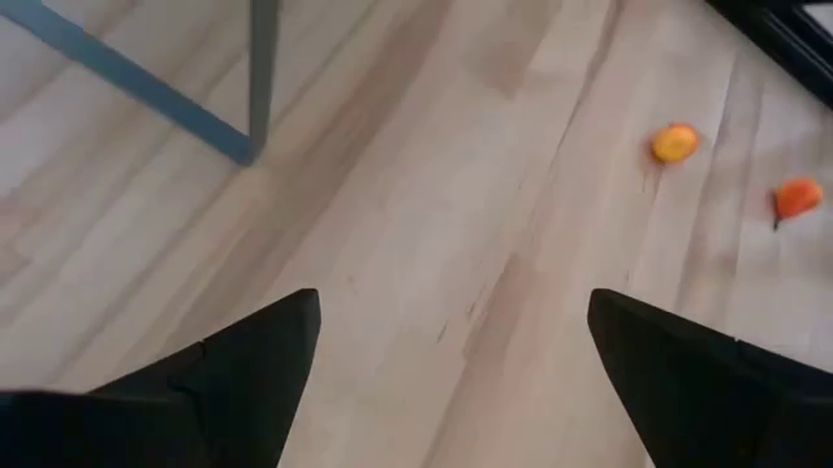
Q1. How much should the hand move in the plane perpendicular to the gripper's axis to point right at the small orange fruit located at x=674, y=143?
A1. right 0.186 metres, up 0.014 metres

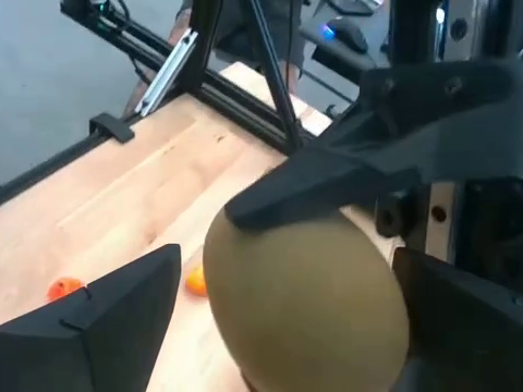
Q2. How much should the hand move in the plane perpendicular to the gripper's axis to point right at the orange fruit located at x=194, y=279?
A2. left 0.084 metres, down 0.163 metres

